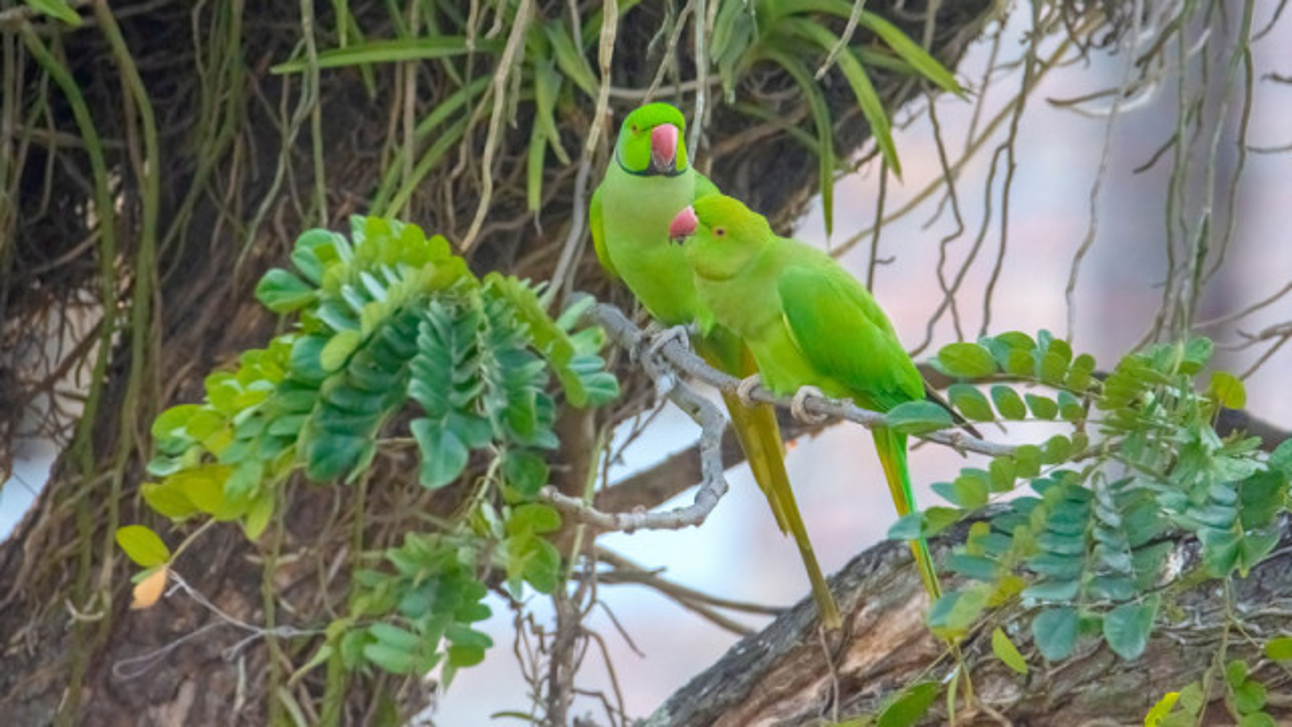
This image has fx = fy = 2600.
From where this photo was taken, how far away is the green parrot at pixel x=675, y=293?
~6.2 feet.
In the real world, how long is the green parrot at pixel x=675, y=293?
~1.3 feet.
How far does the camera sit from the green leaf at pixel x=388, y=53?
~6.3 feet.
